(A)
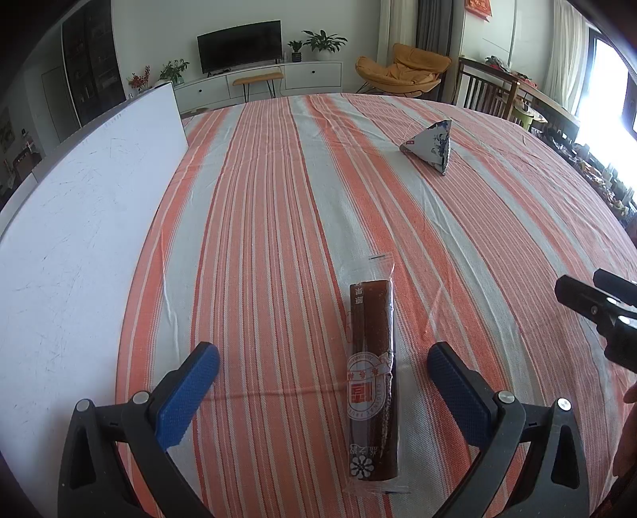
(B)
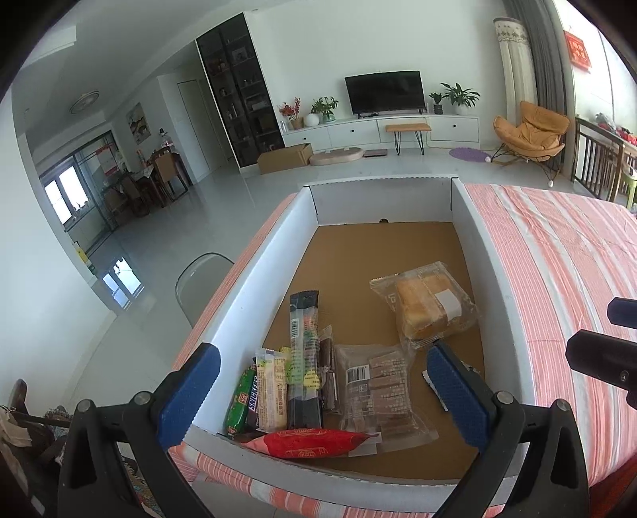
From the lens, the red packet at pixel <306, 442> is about 190 mm away.
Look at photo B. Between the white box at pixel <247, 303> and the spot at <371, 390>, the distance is 185 mm.
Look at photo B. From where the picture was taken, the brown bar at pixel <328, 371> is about 273 mm away.
